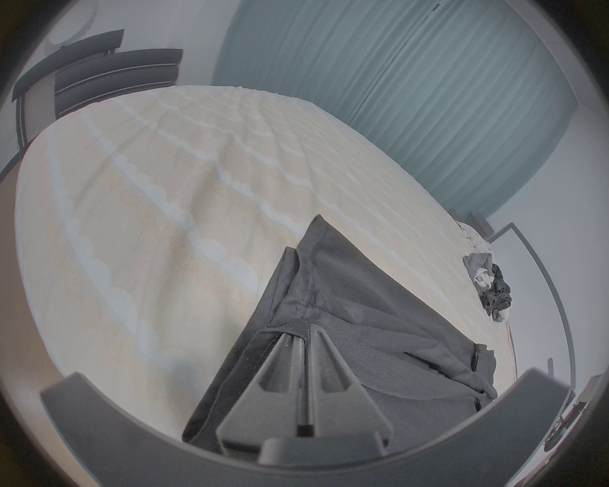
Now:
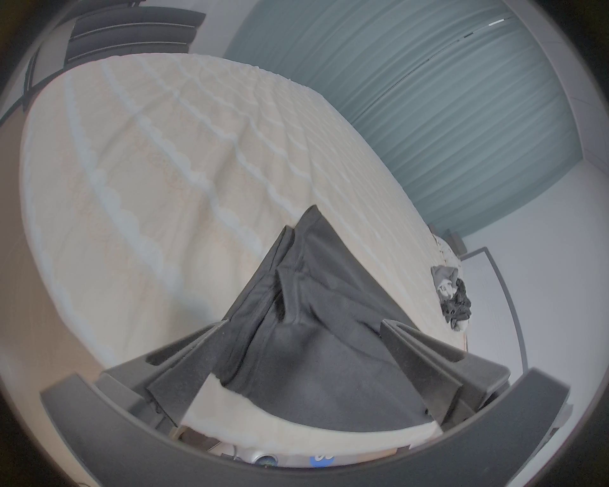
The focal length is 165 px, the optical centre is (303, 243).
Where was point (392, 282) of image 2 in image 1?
[428, 287]
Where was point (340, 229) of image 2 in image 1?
[357, 238]
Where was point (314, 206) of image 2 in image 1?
[318, 217]
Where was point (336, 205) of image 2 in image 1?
[347, 211]
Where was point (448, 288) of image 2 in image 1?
[484, 278]
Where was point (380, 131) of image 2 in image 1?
[379, 126]
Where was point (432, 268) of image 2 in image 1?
[464, 259]
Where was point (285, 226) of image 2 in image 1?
[286, 248]
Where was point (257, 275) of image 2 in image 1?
[253, 320]
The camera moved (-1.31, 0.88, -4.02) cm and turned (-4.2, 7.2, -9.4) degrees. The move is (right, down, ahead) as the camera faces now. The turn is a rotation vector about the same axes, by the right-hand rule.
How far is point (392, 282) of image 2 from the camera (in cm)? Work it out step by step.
Match in image 1: (428, 287)
Lens distortion: too large to triangulate
Depth by eye ≈ 31.2 cm
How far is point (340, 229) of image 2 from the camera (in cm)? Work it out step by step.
Match in image 1: (357, 238)
Lens distortion: small
Without the rotation = (357, 238) rotated by (4.2, -7.2, 9.4) degrees = (336, 233)
Parallax in x = 336 - 340 = -4 px, too small to triangulate
Depth by eye ≈ 26.4 cm
